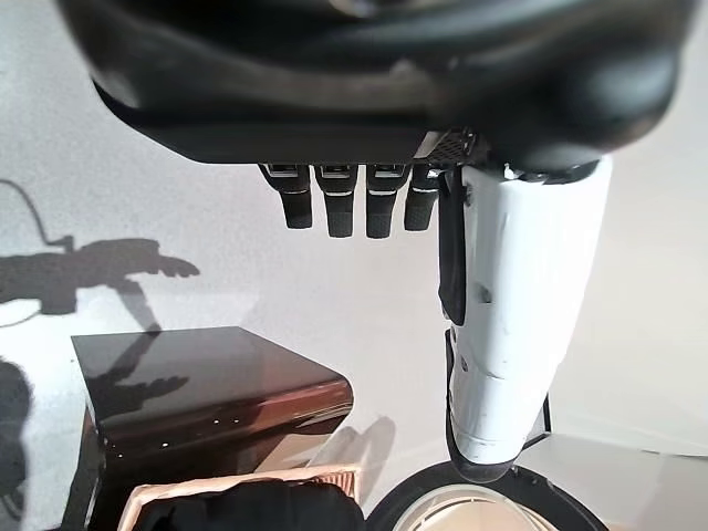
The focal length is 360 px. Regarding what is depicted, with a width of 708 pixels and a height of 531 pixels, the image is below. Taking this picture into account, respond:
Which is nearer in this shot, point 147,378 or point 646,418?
point 147,378

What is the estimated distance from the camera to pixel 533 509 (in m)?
0.59

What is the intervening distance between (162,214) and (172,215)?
0.02 m

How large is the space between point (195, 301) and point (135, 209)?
0.674 ft

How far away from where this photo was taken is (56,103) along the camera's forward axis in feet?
1.98

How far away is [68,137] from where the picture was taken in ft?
2.01

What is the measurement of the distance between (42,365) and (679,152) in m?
1.80

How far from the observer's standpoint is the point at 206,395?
419 millimetres

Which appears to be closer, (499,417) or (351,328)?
(499,417)

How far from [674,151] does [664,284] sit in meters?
0.47

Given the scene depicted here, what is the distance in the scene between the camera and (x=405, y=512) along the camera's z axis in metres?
0.61

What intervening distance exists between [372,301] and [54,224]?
734 millimetres

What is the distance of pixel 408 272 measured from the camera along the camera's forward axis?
118.2 centimetres

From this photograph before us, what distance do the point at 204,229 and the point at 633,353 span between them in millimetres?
1634

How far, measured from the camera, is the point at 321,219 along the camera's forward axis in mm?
958

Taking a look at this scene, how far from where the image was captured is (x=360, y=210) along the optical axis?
105.1 cm

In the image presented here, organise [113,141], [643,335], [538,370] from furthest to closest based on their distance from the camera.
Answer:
1. [643,335]
2. [113,141]
3. [538,370]

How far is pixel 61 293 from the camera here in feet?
1.97

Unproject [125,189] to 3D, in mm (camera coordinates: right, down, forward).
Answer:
(-426, -134, 665)

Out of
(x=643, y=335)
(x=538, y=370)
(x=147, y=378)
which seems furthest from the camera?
(x=643, y=335)

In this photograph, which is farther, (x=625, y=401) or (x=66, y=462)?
(x=625, y=401)

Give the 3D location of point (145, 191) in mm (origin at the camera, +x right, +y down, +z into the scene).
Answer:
(-402, -134, 686)

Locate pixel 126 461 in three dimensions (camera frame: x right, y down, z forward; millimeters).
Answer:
(-202, 174, 318)
